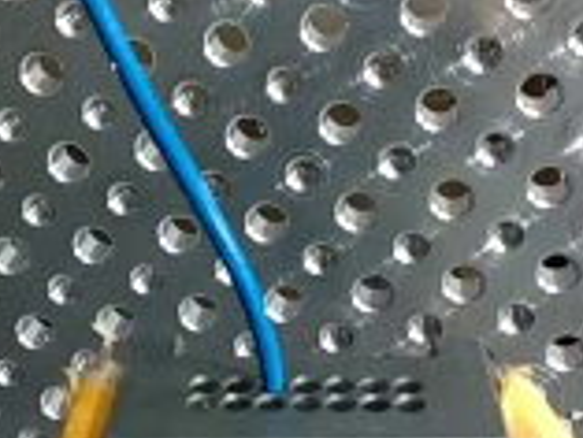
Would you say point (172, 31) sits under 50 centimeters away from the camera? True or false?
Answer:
True.
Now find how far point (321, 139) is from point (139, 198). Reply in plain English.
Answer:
My estimate is 4.3 centimeters.
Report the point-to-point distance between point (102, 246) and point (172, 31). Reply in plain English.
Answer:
Roughly 5.6 centimeters in a straight line.
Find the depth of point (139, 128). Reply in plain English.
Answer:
Estimated at 23.6 centimeters.
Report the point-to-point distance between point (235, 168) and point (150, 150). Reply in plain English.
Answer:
They're about 1.9 centimeters apart.
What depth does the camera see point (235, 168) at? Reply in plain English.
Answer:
23.8 centimeters, roughly.
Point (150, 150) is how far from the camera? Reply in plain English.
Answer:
Estimated at 24.1 centimeters.
